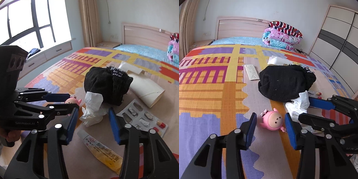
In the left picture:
Input: how far apart the mostly spent pill pack at (x=140, y=118) and the cardboard roll at (x=147, y=92)
[millimeters] Tell me briefly.
Output: Roughly 50 millimetres in a straight line.
Input: Camera-to-mostly spent pill pack at (x=140, y=118) range (millimeters)? Tell me briefly.
Output: It's about 121 millimetres away.
Input: Camera-to-ointment tube at (x=102, y=150) range (millimeters)? Tell me briefly.
Output: It's roughly 99 millimetres from the lens.
Input: Tell me the distance between the camera and the cardboard roll at (x=147, y=92). [millimeters] Tell me briefly.
Output: Looks like 130 millimetres.
Input: Tell me how far into the scene the crumpled tissue at (x=93, y=109) sits, measured from the camera. [millimeters] Tell me briefly.
Output: Close to 113 millimetres.
Input: Depth of the black knit hat at (x=107, y=86) from the viewer (millimeters)? Tell me briefly.
Output: Roughly 115 millimetres.
Input: Give the depth of the spot at (x=39, y=93) relative to the camera. [millimeters] Tell me briefly.
Output: It's 151 millimetres away.
Input: Find the distance between the spot at (x=143, y=36) and the camera. [millimeters] Tell me briefly.
Output: It's about 1181 millimetres away.
